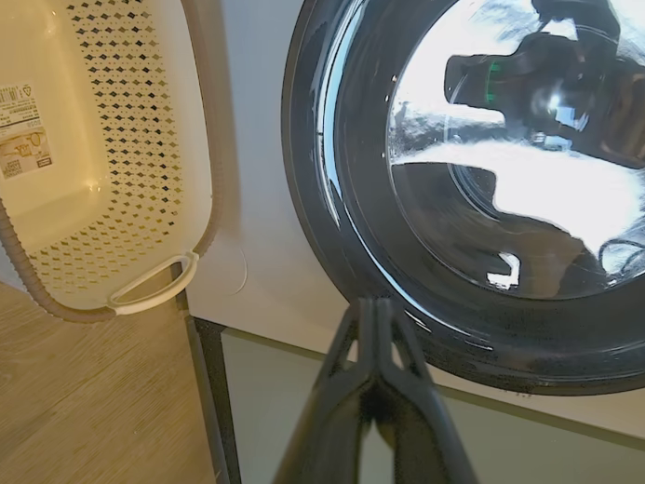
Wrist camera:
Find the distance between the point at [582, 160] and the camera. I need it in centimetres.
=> Close to 40.1 centimetres.
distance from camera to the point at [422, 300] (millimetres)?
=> About 479 millimetres from the camera.
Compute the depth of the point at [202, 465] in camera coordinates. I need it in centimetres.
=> It's 86.4 centimetres away.
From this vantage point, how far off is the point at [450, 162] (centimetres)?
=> 45.4 centimetres.
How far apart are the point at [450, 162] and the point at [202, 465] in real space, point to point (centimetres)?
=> I'd say 73.2 centimetres.
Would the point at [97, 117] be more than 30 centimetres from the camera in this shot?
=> yep
